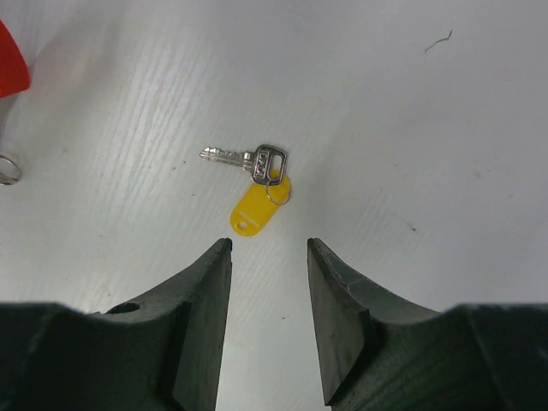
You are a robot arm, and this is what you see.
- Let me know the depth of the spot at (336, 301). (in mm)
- The camera is 84 mm from the spot at (336, 301).
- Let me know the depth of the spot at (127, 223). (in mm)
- The camera is 222 mm from the spot at (127, 223).
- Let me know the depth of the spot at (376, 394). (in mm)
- The camera is 61 mm from the spot at (376, 394).
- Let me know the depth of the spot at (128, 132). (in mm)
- The camera is 205 mm from the spot at (128, 132).
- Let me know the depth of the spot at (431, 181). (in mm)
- The camera is 209 mm from the spot at (431, 181).
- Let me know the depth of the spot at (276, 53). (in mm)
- The camera is 190 mm from the spot at (276, 53).
